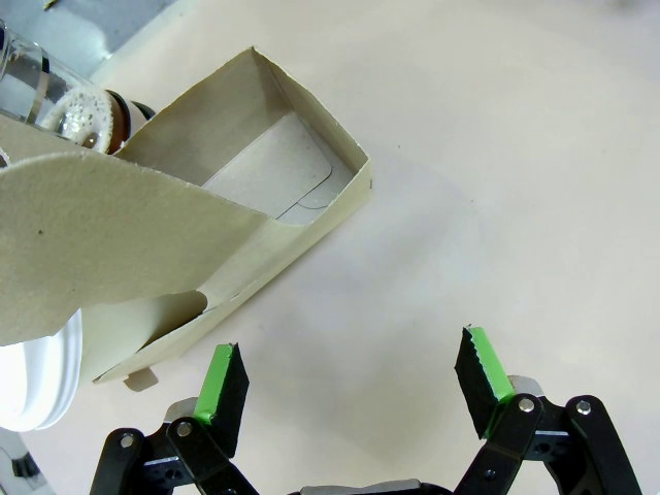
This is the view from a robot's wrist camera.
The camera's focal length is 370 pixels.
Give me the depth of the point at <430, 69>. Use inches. 9.3 in
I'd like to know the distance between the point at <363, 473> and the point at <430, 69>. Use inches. 11.4 in
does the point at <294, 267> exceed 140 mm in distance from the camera Yes
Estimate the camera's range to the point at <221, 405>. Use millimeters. 102 mm
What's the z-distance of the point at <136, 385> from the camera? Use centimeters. 25.8 cm
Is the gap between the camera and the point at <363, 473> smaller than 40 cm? Yes
